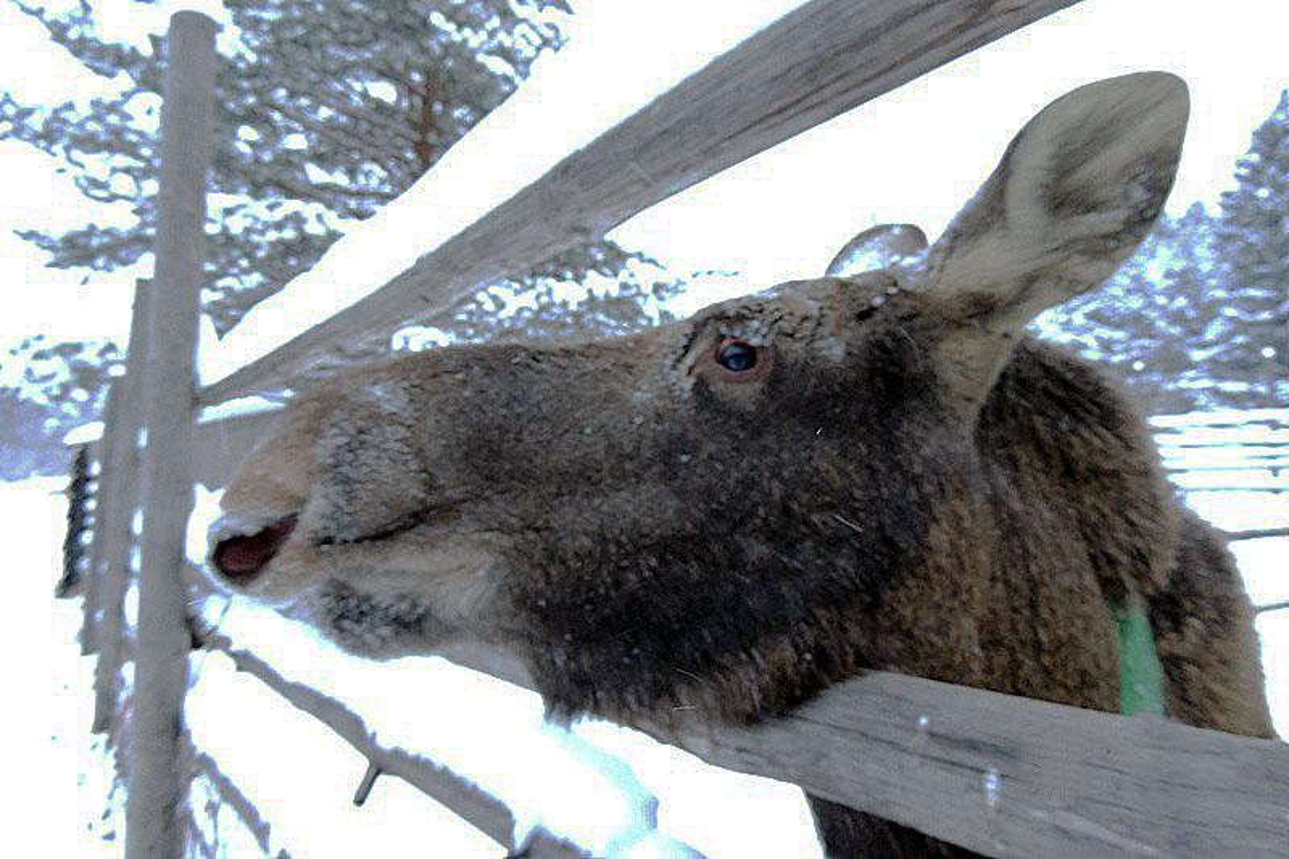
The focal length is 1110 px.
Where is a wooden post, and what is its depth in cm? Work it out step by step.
Location: (118, 513)
Edges: (99, 732), (140, 281)
Span in pixels = sqrt((140 - 99)^2 + (732 - 281)^2) = 453 px
Real span ≈ 120.0 cm
Distance = focal length * real span / span in pixels = 1110 * 120.0 / 453 = 294.0 cm
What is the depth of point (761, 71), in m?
0.746
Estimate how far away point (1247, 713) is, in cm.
97.5
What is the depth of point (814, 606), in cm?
85.6
